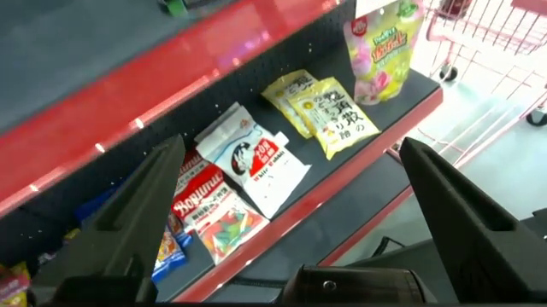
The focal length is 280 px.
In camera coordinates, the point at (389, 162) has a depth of 102.5 cm.
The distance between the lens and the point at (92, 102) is 19.3 cm.
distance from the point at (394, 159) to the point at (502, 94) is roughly 57.2 cm
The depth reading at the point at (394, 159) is 102.7 cm.
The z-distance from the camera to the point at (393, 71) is 61.6 cm.
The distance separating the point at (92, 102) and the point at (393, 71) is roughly 59.6 cm.
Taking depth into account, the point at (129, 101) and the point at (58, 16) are 14.1 cm apart.
